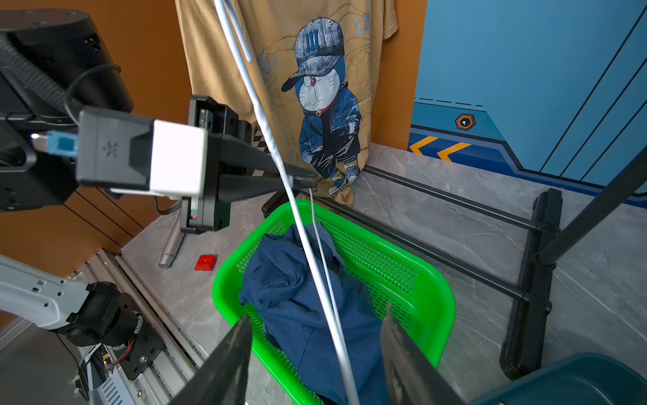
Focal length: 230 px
For the fingers to point straight at the pale yellow t-shirt at pixel (x=210, y=63), how much horizontal and vertical travel is needed? Answer in cm. Tell me briefly.
Answer: Move 14.9 centimeters to the left and 10.3 centimeters up.
How far is the pale yellow t-shirt at pixel (x=210, y=63) in front of your fingers, counting only the gripper's forward direction? Answer in cm. Tell me briefly.
Answer: Close to 29.0 centimeters.
how far do the fingers have to go forward to get to the dark navy t-shirt at pixel (x=290, y=298)
Answer in cm. Tell me briefly.
Answer: The dark navy t-shirt at pixel (x=290, y=298) is 20.3 centimeters ahead.
What's the left-right separation from the fingertips to the basket at pixel (x=442, y=303)? Answer in cm. Tell me briefly.
Answer: Maybe 18.9 centimeters to the right.
how far do I still have to push forward to be even with the basket at pixel (x=442, y=303)
Answer in cm. Tell me briefly.
Answer: About 17.9 centimeters along the axis.
